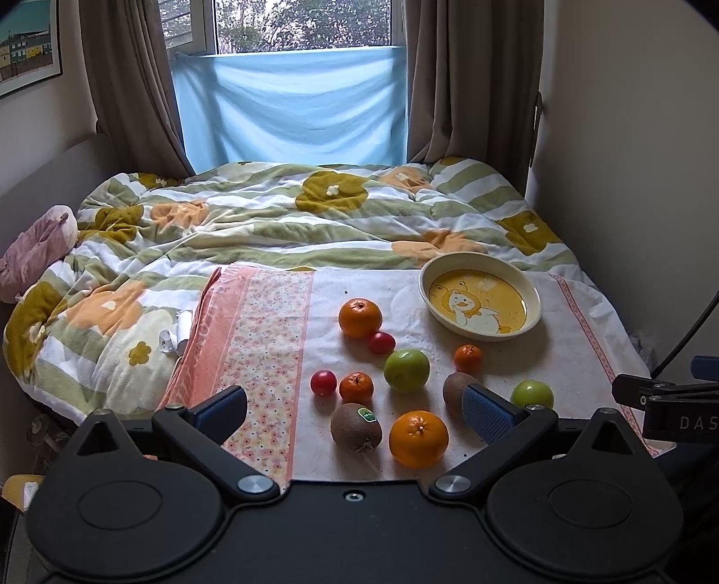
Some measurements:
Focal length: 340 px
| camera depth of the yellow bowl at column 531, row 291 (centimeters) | 47.8 |
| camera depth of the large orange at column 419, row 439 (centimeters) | 29.7 |
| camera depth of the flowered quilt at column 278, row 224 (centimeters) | 96.9 |
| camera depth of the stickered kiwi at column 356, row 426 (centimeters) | 31.5 |
